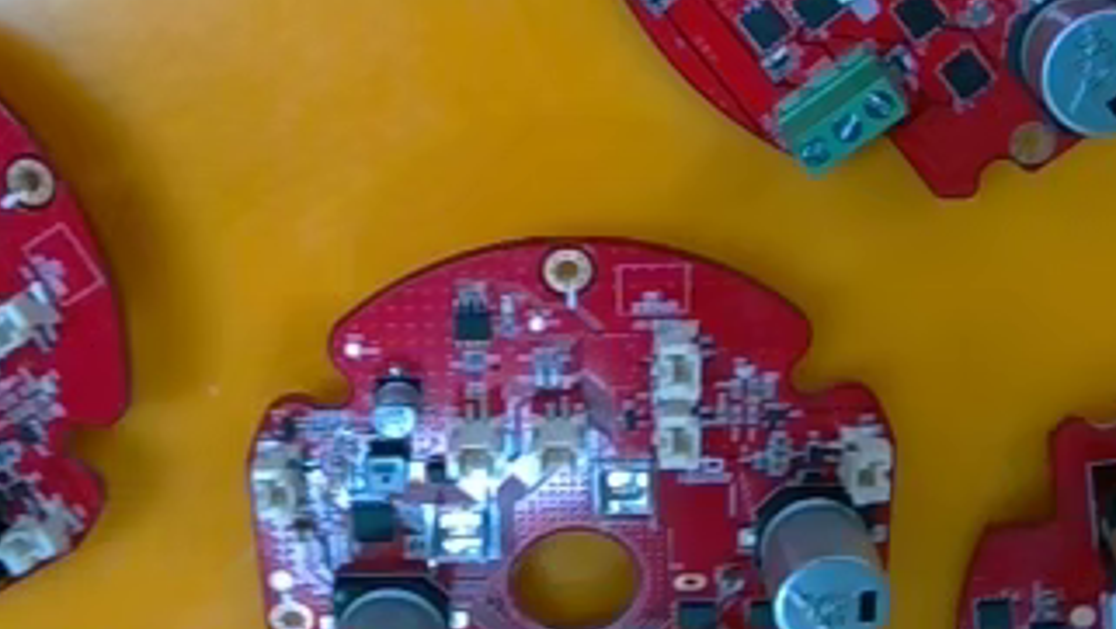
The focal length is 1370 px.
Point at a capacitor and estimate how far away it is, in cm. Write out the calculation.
Pixel: (822, 571)
Edges: (765, 588), (876, 560)
Apparent span = sqrt((876 - 765)^2 + (588 - 560)^2) = 114 px
Real span: about 1.5 cm
Distance = focal length * real span / apparent span = 1370 * 1.5 / 114 = 18.0 cm
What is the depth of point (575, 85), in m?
0.19
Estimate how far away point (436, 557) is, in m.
0.20
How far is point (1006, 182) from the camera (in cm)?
19.6
